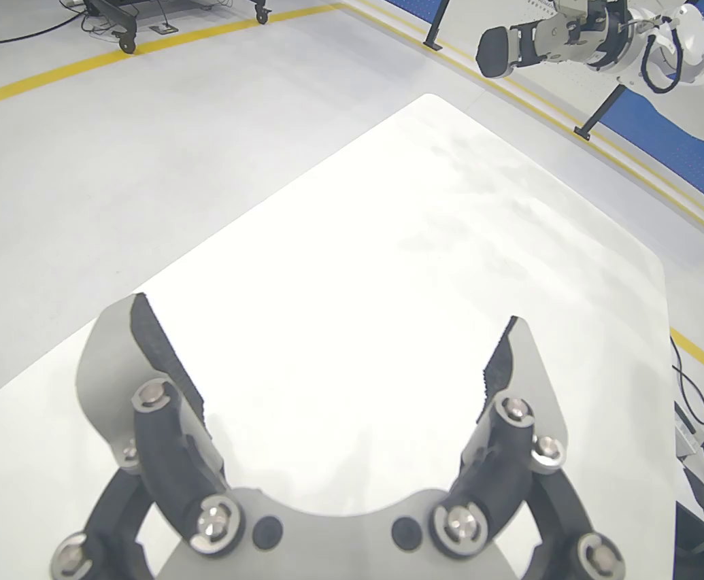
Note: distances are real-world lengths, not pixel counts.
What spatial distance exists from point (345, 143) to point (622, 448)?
159.4 centimetres

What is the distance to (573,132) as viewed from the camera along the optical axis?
2681 mm

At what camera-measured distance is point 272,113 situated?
159.9 cm

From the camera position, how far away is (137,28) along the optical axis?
169.9cm

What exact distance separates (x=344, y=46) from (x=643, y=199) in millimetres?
2443

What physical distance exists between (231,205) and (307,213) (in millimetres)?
919

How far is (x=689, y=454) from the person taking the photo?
1.126 metres

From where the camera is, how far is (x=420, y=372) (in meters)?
0.325

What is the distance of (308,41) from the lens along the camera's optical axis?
7.100 feet

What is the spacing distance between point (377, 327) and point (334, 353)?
0.058m

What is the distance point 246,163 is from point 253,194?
0.608 feet

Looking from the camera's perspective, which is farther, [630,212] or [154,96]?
[630,212]

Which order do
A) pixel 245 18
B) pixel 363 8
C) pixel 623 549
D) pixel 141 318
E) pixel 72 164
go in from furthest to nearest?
1. pixel 363 8
2. pixel 245 18
3. pixel 72 164
4. pixel 623 549
5. pixel 141 318

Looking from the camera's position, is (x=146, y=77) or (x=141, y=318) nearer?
(x=141, y=318)

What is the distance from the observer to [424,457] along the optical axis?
27.8 cm

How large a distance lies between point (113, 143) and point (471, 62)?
2.791m

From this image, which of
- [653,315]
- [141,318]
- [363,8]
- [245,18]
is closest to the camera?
[141,318]

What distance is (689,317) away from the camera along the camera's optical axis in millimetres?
1725

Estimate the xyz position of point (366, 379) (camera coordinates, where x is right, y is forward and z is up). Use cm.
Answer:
(1.3, 30.2, -8.3)

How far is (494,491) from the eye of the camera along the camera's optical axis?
0.214 feet

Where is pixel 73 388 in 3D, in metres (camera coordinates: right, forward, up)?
(-0.204, 0.220, -0.072)

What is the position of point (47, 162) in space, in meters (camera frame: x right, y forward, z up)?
(-1.062, 1.061, 0.448)
